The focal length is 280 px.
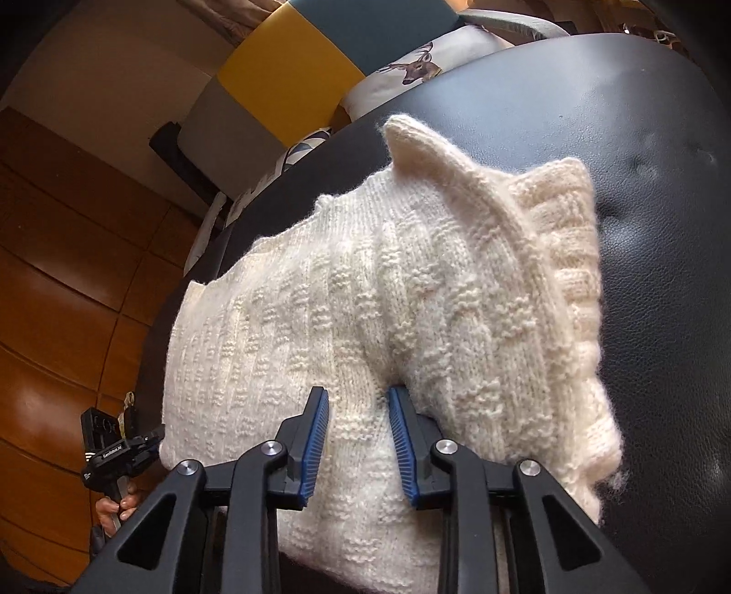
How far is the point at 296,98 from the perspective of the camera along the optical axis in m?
0.687

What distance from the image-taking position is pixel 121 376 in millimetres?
868

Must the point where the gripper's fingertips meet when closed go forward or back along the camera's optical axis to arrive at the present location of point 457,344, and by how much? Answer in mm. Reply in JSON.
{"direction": "back", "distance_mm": 36}

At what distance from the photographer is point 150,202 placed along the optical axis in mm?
1178

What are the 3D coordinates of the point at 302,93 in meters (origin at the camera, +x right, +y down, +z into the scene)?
(-0.184, -0.715, 0.673)

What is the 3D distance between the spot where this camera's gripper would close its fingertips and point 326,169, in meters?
0.311

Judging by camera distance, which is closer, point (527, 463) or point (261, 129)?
point (527, 463)

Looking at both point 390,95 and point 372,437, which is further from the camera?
point 390,95

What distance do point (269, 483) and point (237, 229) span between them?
1.685 ft

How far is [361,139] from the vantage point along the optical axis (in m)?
0.308

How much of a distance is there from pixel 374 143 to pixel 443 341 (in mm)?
281

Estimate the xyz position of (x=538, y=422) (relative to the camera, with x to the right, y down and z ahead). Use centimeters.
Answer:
(5.5, 3.2, 7.0)

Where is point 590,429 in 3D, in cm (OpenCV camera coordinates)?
(7.3, 3.5, 6.1)

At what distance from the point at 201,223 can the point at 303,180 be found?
4.843 ft

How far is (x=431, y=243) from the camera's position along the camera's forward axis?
0.114 m

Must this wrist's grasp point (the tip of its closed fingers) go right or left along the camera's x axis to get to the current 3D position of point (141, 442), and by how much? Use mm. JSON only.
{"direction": "left", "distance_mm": 304}

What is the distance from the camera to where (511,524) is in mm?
55

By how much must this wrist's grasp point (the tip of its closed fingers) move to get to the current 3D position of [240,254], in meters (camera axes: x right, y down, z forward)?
(-0.188, -0.136, 0.279)

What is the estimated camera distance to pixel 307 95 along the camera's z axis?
26.68 inches

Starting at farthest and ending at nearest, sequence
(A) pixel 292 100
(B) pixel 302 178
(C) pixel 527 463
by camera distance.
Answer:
(A) pixel 292 100, (B) pixel 302 178, (C) pixel 527 463

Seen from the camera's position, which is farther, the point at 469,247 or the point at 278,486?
the point at 469,247

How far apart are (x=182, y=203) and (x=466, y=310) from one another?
1.778m

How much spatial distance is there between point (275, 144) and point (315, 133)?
0.587 ft

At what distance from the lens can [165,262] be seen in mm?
1214

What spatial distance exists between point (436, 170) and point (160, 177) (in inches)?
66.15

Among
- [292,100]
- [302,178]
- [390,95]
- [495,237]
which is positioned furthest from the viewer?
[292,100]

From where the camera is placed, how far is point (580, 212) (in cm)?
8.1
